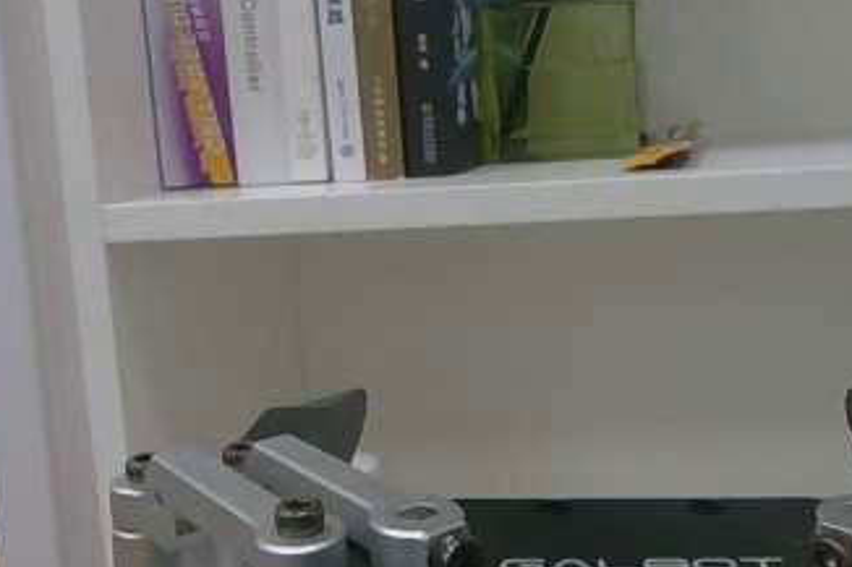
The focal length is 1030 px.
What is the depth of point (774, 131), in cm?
68.4
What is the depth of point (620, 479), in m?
0.721
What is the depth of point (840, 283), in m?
0.688
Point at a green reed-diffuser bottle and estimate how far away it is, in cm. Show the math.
Pixel: (560, 69)
Edge pixels: (482, 57), (633, 50)
Span in pixels = √((633 - 482)² + (57 - 50)²) = 151 px
Actual span ≈ 8.4 cm
Depth = focal length × actual span / span in pixels = 1030 × 8.4 / 151 = 57.3 cm
